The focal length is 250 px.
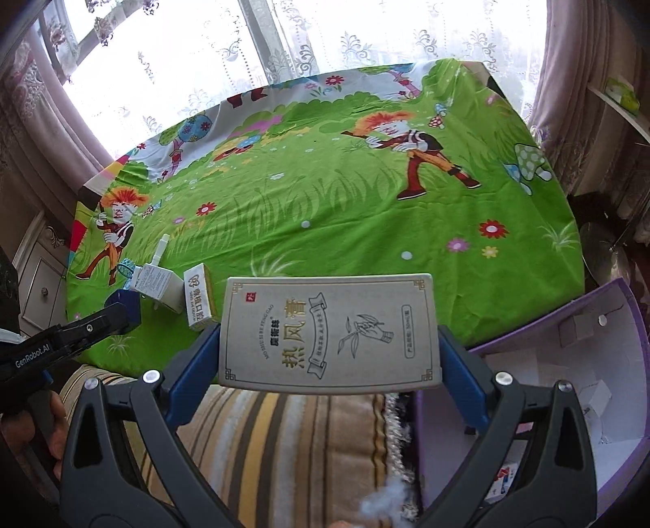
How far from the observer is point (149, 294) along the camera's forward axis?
234 millimetres

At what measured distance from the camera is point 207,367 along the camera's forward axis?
0.08 meters

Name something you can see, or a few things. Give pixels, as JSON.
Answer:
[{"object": "white cabinet", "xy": [37, 280]}, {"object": "open purple box", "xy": [601, 291]}]

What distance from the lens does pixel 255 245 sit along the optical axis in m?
0.29

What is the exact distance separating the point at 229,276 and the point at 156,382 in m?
0.22

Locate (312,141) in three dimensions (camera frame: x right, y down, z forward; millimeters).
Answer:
(-30, -195, 412)

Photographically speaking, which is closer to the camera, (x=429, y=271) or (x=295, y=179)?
(x=429, y=271)

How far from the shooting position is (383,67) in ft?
1.64

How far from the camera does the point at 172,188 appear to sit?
0.46 meters

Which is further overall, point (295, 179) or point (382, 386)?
point (295, 179)

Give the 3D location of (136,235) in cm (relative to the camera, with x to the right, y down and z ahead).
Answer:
(-38.6, -3.4, 39.0)

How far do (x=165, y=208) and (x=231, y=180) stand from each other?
0.16 meters

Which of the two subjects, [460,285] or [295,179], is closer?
[460,285]

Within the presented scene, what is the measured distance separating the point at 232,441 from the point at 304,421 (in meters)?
0.05

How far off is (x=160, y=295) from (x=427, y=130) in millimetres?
461

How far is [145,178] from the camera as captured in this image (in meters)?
0.49

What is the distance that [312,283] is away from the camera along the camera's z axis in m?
0.10

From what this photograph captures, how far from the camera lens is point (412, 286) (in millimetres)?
99
